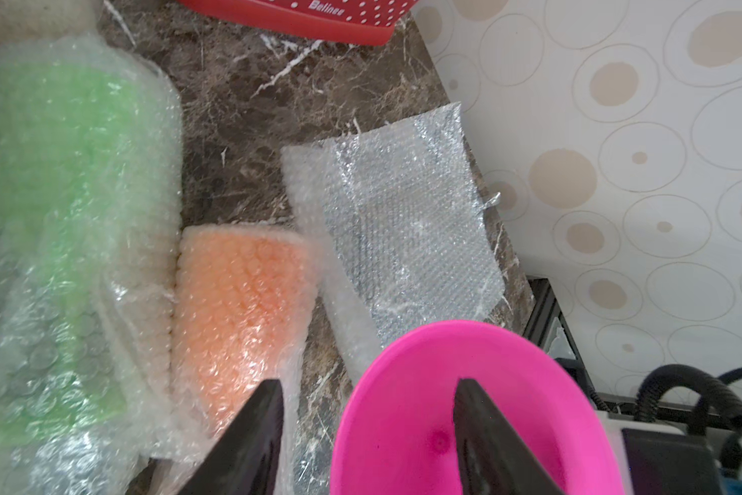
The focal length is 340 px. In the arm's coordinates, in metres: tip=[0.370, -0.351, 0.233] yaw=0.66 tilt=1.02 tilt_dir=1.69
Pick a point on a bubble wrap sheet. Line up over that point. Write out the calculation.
Bubble wrap sheet: pixel (384, 197)
Spot straight below the gripper: (212, 366)
Error right in the picture ≈ 0.201 m
Error up in the picture ≈ 0.169 m
Picture right, in the arm's axes = (cos(yaw), sin(yaw)) = (cos(0.66), sin(0.66)) = (0.790, 0.613)
Picture up, in the arm's axes = (-sin(yaw), cos(yaw)) = (-0.613, 0.790)
Move = error right × picture right + error up × picture up = 0.201 × (0.790, 0.613) + 0.169 × (-0.613, 0.790) = (0.055, 0.257) m
New position = tip + move = (0.370, -0.351) + (0.055, 0.257) = (0.425, -0.094) m
Length of the move = √(0.055² + 0.257²) = 0.263 m
Lined up to begin with (within 0.02 m)? 0.263 ≥ 0.02, so no
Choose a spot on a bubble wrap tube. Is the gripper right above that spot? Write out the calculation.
Bubble wrap tube: pixel (247, 273)
Spot straight below the gripper: (212, 366)
Error right in the picture ≈ 0.010 m
Error up in the picture ≈ 0.050 m
Picture right, in the arm's axes = (cos(yaw), sin(yaw)) = (cos(0.66), sin(0.66)) = (0.790, 0.613)
Picture up, in the arm's axes = (-sin(yaw), cos(yaw)) = (-0.613, 0.790)
Move = error right × picture right + error up × picture up = 0.010 × (0.790, 0.613) + 0.050 × (-0.613, 0.790) = (-0.023, 0.046) m
New position = tip + move = (0.370, -0.351) + (-0.023, 0.046) = (0.347, -0.305) m
Length of the move = √((-0.023)² + 0.046²) = 0.051 m
Lined up (within 0.02 m)? 0.051 ≥ 0.02, so no
